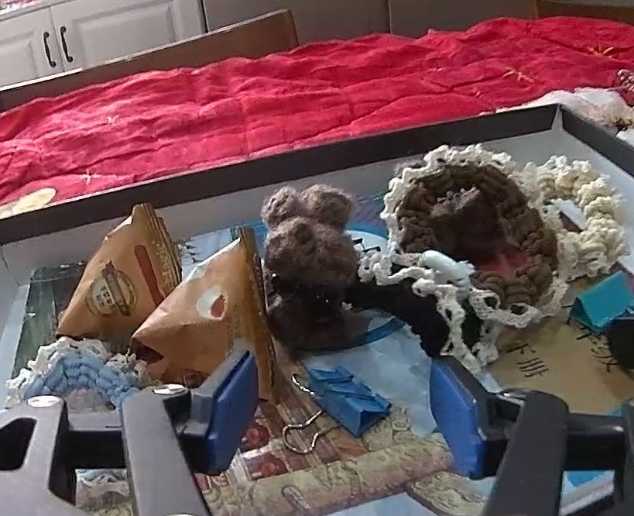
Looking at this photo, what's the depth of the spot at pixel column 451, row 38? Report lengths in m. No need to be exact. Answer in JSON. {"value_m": 0.54}
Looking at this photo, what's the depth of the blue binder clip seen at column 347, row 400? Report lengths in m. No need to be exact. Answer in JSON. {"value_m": 0.18}
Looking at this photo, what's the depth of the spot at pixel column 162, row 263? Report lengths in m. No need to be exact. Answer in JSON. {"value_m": 0.22}
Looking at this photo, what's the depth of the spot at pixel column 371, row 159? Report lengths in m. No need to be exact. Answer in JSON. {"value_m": 0.29}
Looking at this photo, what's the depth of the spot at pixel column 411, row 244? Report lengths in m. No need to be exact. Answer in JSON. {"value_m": 0.21}
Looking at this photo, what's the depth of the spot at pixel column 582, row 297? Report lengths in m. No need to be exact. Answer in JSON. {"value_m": 0.20}
